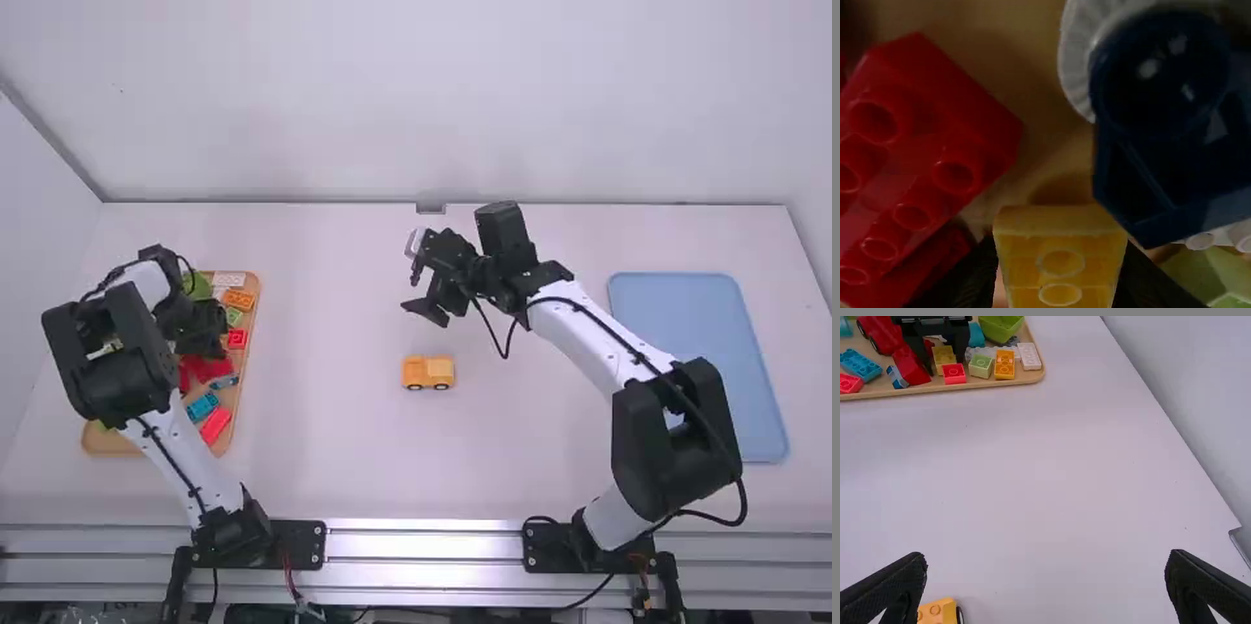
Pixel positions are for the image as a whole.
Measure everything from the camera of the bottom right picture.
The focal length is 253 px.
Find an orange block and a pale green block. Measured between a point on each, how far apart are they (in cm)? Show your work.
Orange block: pixel (1005, 365), depth ≈ 41.8 cm
Pale green block: pixel (980, 366), depth ≈ 40.9 cm
Gap in the image plane ≈ 4.0 cm
Depth gap = 41.8 - 40.9 = 0.9 cm
Distance = sqrt(gap in the image plane^2 + depth gap^2) = sqrt(4.0^2 + 0.9^2) = 4.1 cm
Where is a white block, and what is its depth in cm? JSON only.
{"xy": [1029, 356], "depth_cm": 45.6}
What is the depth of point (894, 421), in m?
0.361
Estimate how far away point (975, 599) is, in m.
0.263
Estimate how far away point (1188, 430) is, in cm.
44.1
